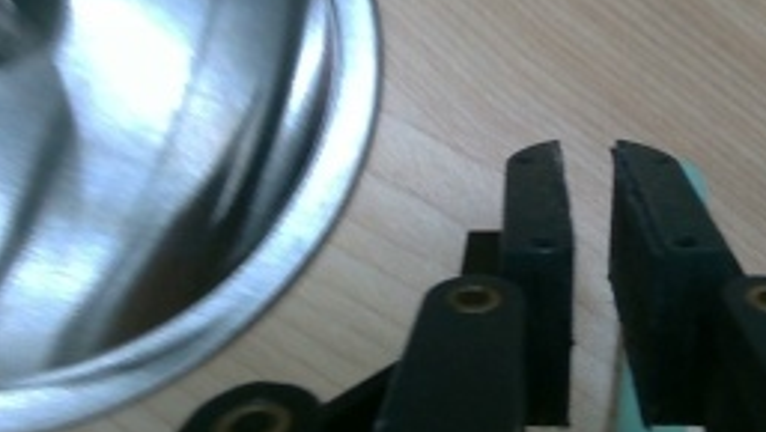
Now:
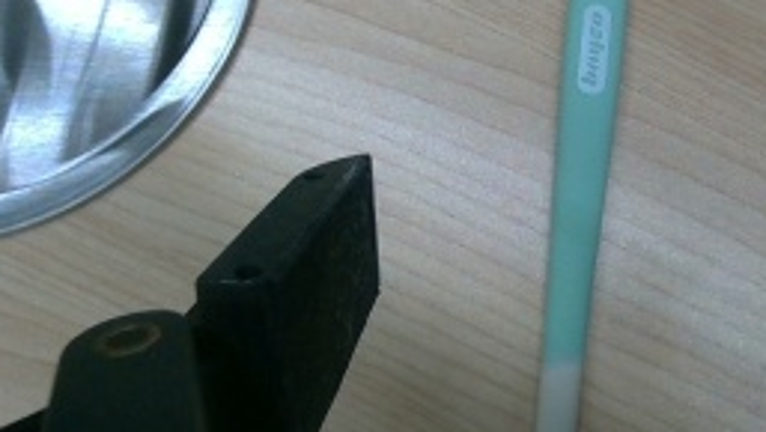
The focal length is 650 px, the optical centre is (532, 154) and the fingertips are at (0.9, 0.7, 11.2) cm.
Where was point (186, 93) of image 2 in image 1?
[236, 306]
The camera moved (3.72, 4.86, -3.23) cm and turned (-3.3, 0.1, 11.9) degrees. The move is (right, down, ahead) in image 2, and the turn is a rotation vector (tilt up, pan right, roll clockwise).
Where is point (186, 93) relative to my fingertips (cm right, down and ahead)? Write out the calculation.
In image 1: (236, 306)
Lens distortion: small
Corrected for the turn = (236, 306) rotated by (3.3, -0.1, -11.9) degrees = (272, 324)
Disparity in y = 324 - 93 = 231 px
Pixels from centre = 324 - 154 = 170 px
Depth = (focal length * move down - pixels from centre * move ahead) / disparity = (650 * 4.86 - 170 * (-3.23)) / 231 = (3159 - (-549.1)) / 231 = 3708.1 / 231 = 16.1 cm
Right of the camera = (x - centre x) * depth / focal length = (186 - 532) * 16.1 / 650 = -8.6 cm
Down from the camera = (y - centre y) * depth / focal length = (93 - 154) * 16.1 / 650 = -1.5 cm
From the fingertips = (right, down, depth) - fingertips = (-8.6, -1.5, 16.1) - (0.9, 0.7, 11.2) = (-9.5, -2.2, 4.9) cm
Is that point where the fingertips would close? no
